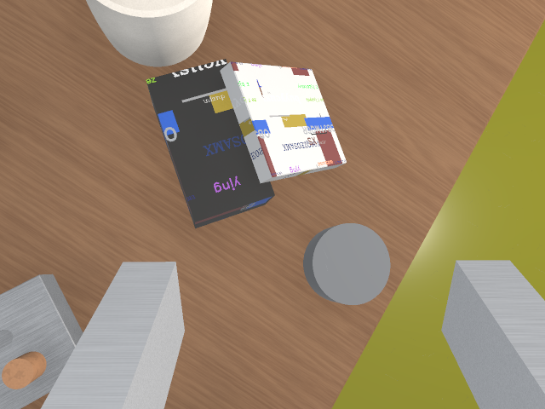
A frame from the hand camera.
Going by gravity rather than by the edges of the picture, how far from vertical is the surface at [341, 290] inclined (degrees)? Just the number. 90
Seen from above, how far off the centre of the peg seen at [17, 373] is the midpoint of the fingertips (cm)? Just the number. 11.9
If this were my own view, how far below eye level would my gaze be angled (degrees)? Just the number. 77
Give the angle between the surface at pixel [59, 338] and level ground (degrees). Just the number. 0
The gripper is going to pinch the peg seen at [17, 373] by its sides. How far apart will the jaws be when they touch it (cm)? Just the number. 1.4
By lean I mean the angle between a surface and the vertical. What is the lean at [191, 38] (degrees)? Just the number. 4
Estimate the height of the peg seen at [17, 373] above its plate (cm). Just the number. 1.8
